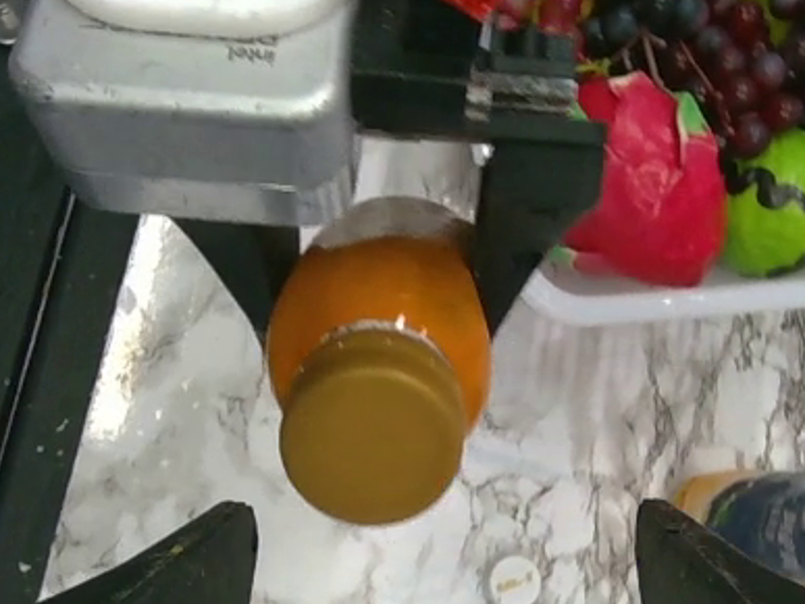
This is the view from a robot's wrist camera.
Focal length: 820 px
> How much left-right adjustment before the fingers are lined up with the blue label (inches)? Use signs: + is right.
5.6
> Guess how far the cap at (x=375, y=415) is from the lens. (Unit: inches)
6.6
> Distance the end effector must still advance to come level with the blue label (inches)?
4.6
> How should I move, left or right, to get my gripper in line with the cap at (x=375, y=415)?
left
